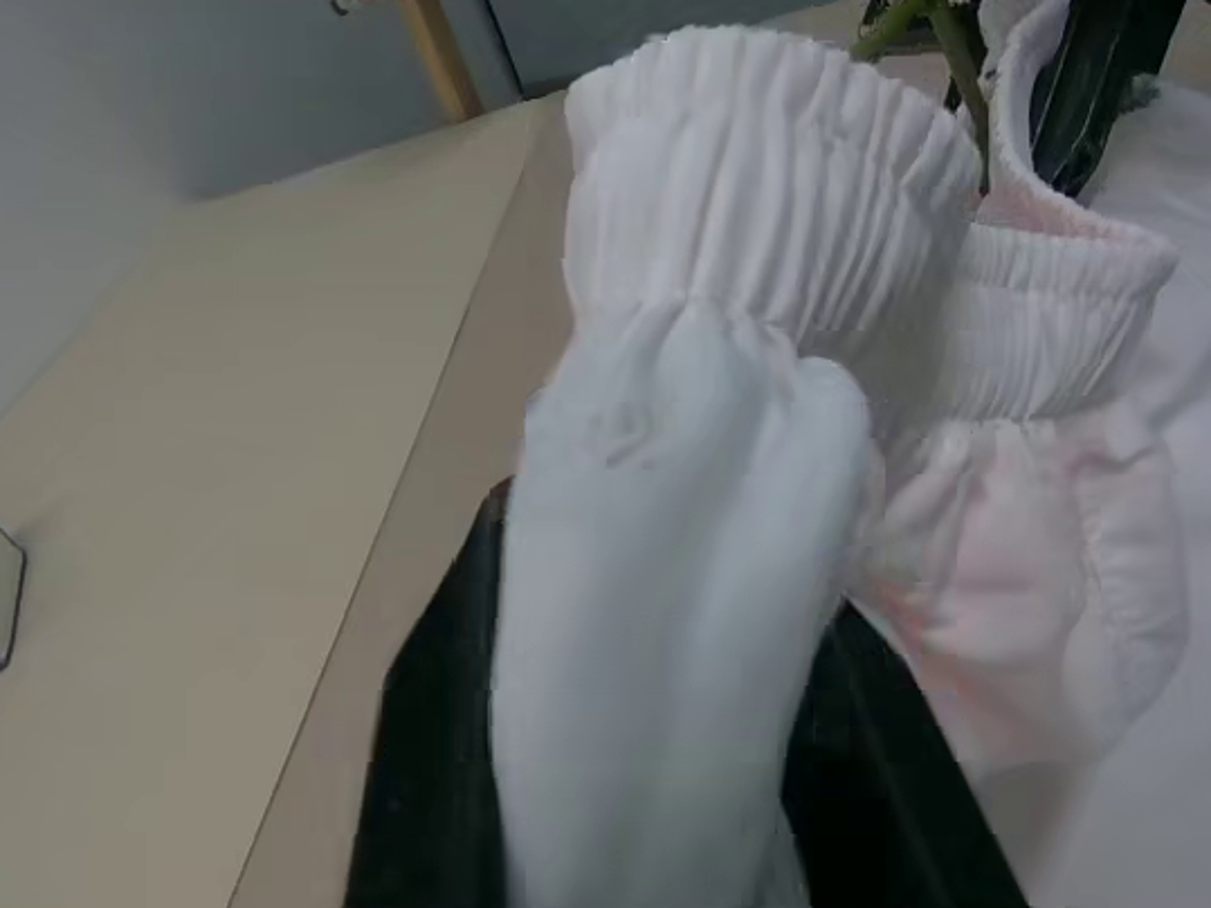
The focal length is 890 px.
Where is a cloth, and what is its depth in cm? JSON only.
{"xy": [767, 192], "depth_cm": 7.5}
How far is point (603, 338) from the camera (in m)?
0.068
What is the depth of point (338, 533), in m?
0.365
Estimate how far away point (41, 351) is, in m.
0.655
